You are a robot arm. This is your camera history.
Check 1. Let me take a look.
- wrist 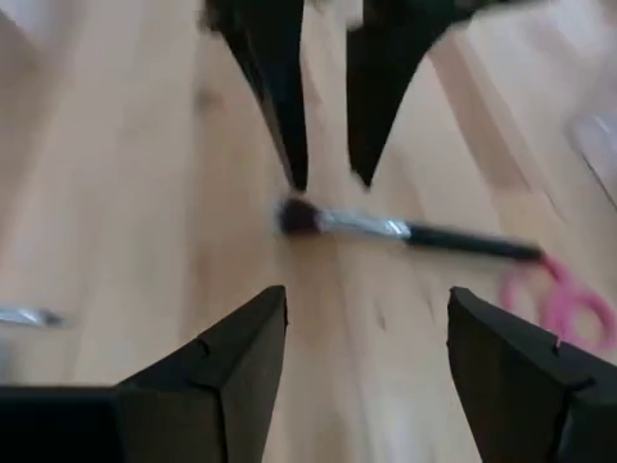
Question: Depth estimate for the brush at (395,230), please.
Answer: Approx. 22.8 centimetres.

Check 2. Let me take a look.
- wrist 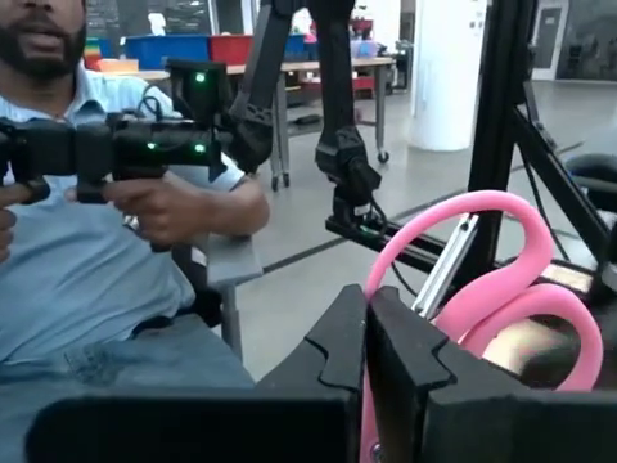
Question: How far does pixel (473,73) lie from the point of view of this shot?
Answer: Approx. 379.0 centimetres.

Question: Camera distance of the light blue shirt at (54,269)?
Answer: Approx. 67.6 centimetres.

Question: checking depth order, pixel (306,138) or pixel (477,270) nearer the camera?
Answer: Pixel (477,270).

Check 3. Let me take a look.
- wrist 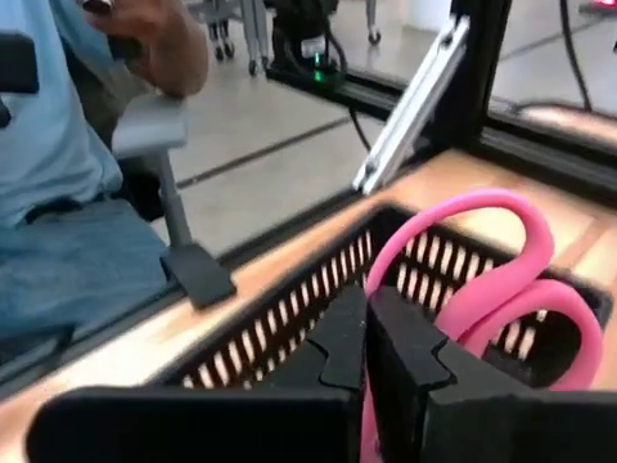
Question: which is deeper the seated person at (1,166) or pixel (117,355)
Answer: The seated person at (1,166).

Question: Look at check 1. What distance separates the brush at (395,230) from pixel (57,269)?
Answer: Approx. 17.2 centimetres.

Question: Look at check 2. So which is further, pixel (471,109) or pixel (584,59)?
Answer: Pixel (584,59).

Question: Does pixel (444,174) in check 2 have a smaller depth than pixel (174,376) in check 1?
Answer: No.

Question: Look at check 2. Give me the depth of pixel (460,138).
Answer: Approx. 401.9 centimetres.

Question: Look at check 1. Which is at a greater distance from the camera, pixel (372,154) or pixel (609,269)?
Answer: Pixel (609,269).

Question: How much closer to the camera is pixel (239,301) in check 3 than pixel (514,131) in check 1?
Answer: 3.8 centimetres.

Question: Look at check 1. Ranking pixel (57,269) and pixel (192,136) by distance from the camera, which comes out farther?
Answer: Pixel (192,136).

